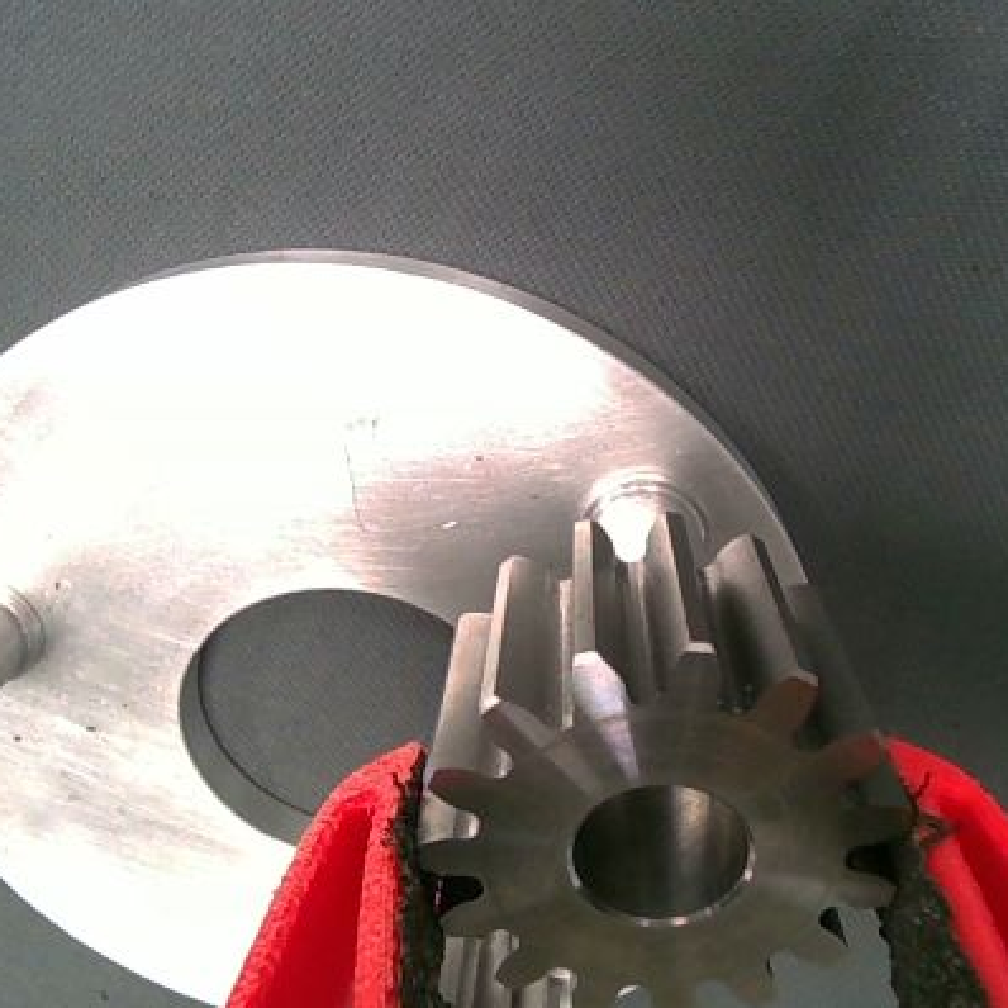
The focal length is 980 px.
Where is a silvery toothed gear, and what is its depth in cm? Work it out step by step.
Pixel: (654, 839)
Endpoints: (535, 563), (737, 995)
Size in pixels = sqrt((737 - 535)**2 + (995 - 563)**2) = 477 px
Physical size ~ 4.4 cm
Distance = focal length * physical size / size in pixels = 980 * 4.4 / 477 = 9.0 cm
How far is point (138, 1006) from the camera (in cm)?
17.9
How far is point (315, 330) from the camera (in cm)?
11.3
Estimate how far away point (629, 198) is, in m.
0.112
